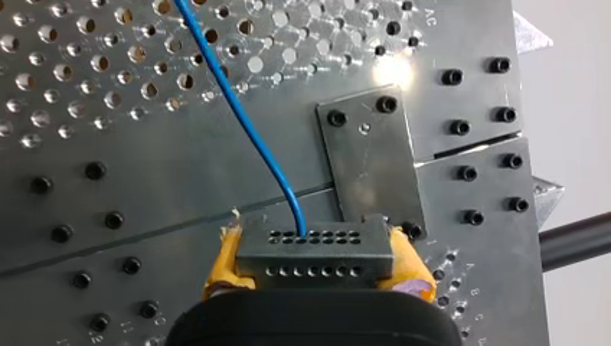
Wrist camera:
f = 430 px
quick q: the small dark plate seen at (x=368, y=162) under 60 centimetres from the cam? yes
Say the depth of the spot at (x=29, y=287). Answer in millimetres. about 258 millimetres
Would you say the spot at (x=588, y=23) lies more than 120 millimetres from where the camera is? yes
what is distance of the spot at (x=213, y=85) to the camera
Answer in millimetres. about 243 millimetres
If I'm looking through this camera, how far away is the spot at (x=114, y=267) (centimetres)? about 26.1 centimetres
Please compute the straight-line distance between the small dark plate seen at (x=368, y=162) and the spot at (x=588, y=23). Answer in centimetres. about 18.6 centimetres
